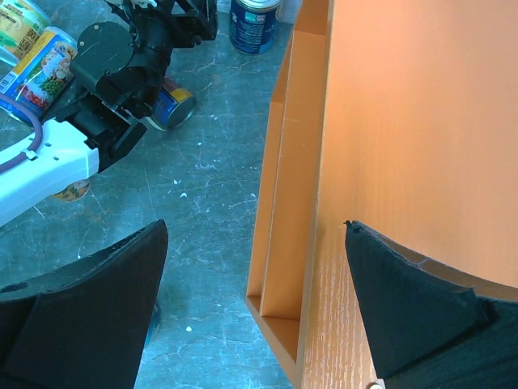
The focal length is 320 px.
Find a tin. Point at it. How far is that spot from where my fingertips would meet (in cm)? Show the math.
Where the fingertips would meet: pixel (255, 231), depth: about 14.9 cm
Tin: pixel (252, 16), depth: about 48.1 cm
Ahead = object depth - fingertip depth = 48.1 - 14.9 = 33.2 cm
Right of the fingertips: about -0.7 cm
Down from the fingertips: about -29.1 cm
Total distance = sqrt(ahead^2 + right^2 + down^2) = sqrt(33.2^2 + (-0.7)^2 + (-29.1)^2) = 44.2 cm
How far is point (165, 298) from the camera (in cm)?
47.2
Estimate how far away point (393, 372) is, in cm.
9.8
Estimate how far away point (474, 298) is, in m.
0.063
